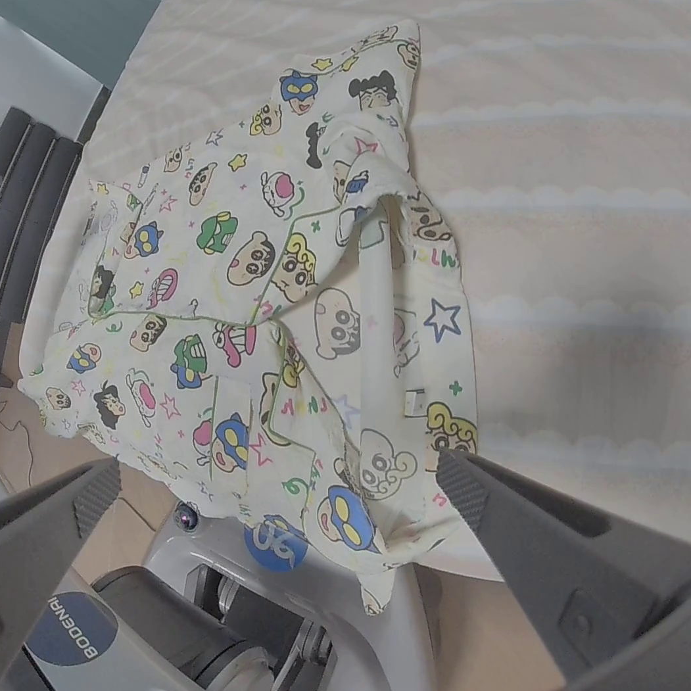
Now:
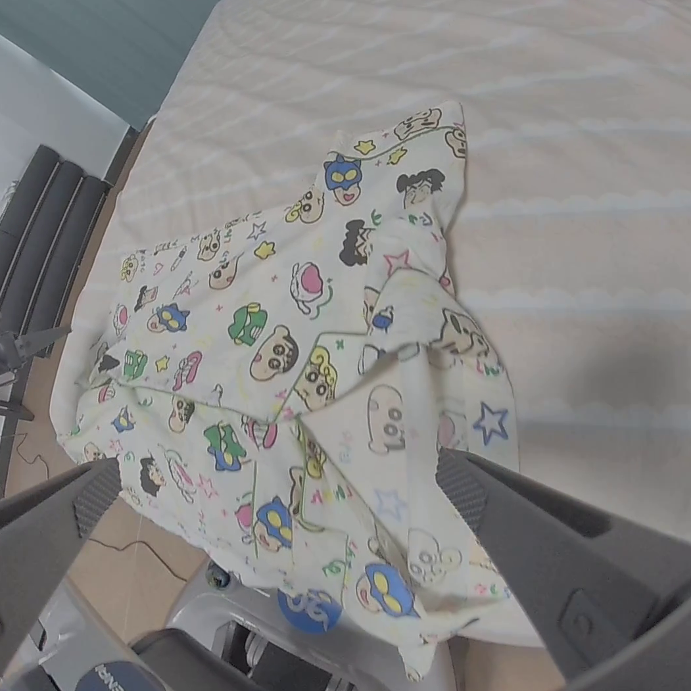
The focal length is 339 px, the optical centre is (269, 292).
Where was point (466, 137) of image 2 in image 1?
[420, 52]
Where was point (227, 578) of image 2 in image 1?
[194, 516]
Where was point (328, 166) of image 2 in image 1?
[284, 80]
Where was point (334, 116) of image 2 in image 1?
[294, 46]
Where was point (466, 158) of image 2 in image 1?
[418, 69]
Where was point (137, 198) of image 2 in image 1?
[103, 144]
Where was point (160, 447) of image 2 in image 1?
[125, 372]
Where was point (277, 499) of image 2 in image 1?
[235, 416]
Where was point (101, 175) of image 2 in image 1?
[74, 137]
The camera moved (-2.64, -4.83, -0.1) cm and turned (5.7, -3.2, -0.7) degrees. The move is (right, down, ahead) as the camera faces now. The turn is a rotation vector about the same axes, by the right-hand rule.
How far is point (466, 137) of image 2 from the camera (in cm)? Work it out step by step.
Match in image 1: (420, 52)
Lens distortion: too large to triangulate
Estimated depth: about 27.4 cm
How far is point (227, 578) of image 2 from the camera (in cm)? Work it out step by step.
Match in image 1: (194, 516)
Lens distortion: too large to triangulate
Estimated depth: about 41.5 cm
